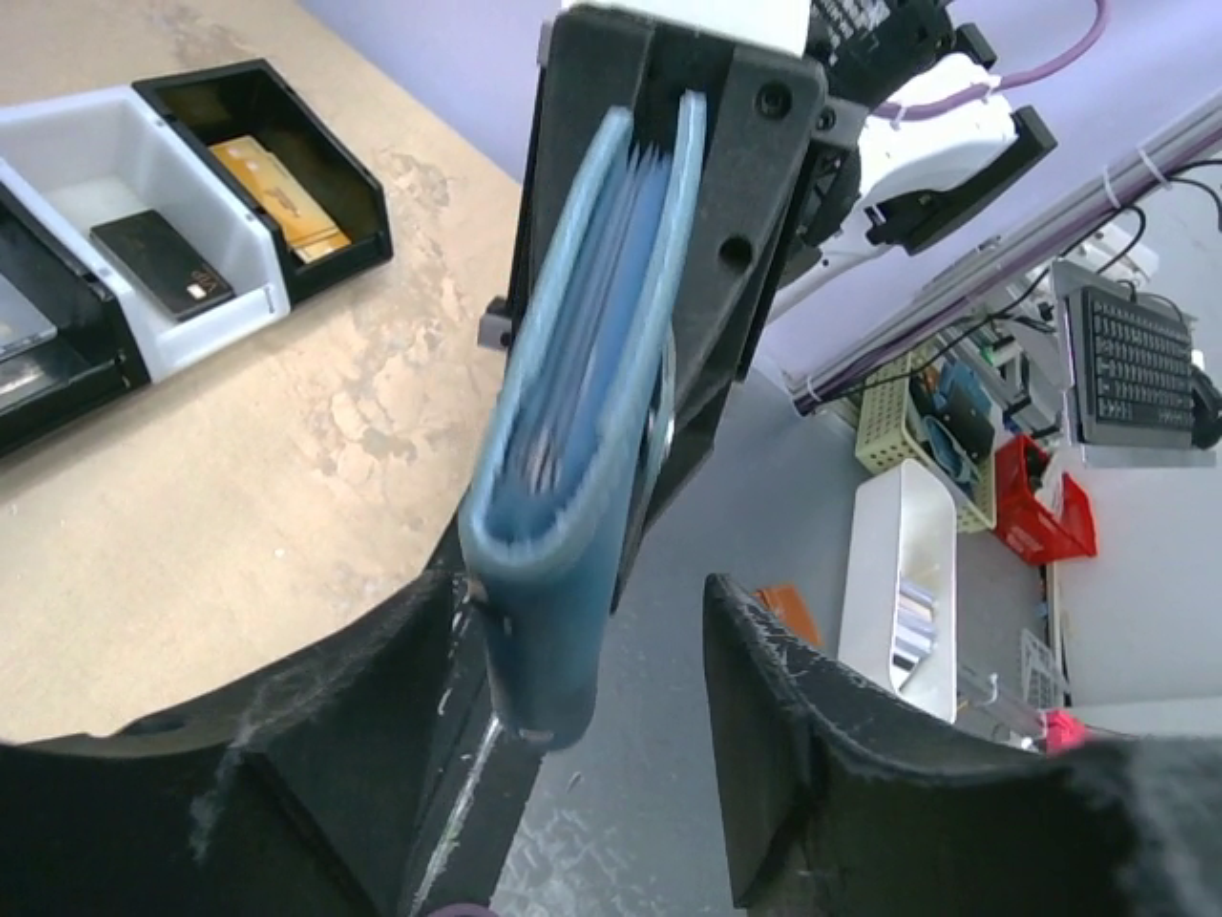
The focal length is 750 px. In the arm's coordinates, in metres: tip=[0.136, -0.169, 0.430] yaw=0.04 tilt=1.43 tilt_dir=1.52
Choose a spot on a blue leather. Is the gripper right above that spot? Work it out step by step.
Blue leather: at (562, 469)
Going straight down, the gripper lands at: (218, 825)
Gap right in the image: about -0.039 m (measured in the arm's xy plane; from this camera angle, the point appears right of the landing spot)
Gap up in the image: about -0.017 m (measured in the arm's xy plane; from this camera angle, the point appears above the landing spot)
Image right, in the arm's axes = (cos(yaw), sin(yaw)) = (cos(0.04), sin(0.04)) = (0.999, 0.040)
Image up, in the arm's axes = (-sin(yaw), cos(yaw)) = (-0.040, 0.999)
Move = gap right * image right + gap up * image up = -0.039 * (0.999, 0.040) + (-0.017) * (-0.040, 0.999) = (-0.038, -0.019) m
Target = tip + move = (0.136, -0.169) + (-0.038, -0.019) = (0.098, -0.188) m
Distance to move = sqrt((-0.038)^2 + (-0.019)^2) = 0.042 m
Lined up (within 0.02 m)? 0.042 >= 0.02, so no
